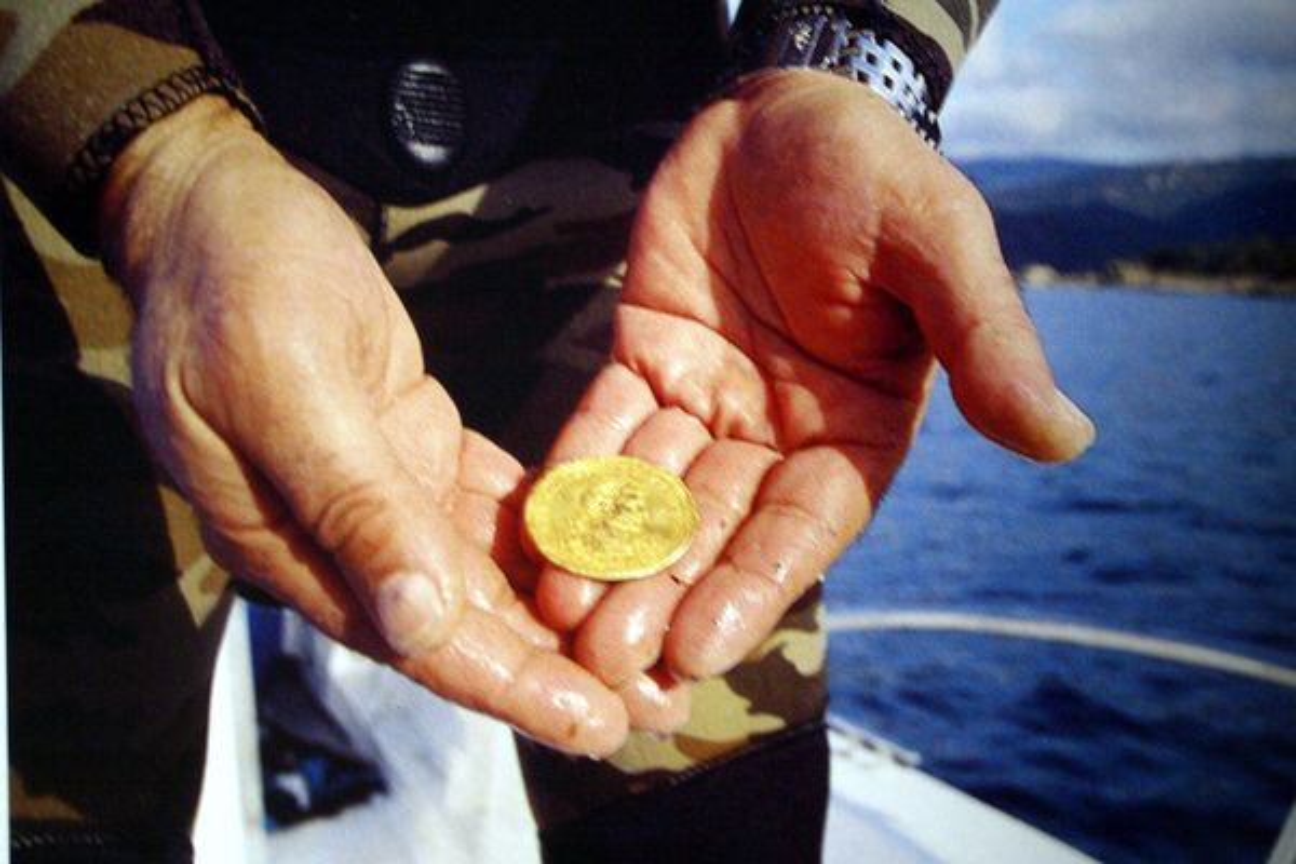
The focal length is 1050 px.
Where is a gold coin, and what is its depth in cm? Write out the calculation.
Position in the image: (610, 517)
Endpoints: (523, 513), (696, 523)
Apparent size = √((696 - 523)² + (523 - 513)²) = 173 px
True size ≈ 3.6 cm
Distance = focal length × true size / apparent size = 1050 × 3.6 / 173 = 21.8 cm
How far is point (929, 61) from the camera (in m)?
0.253
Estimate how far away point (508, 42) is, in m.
0.244
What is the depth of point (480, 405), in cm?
27.4
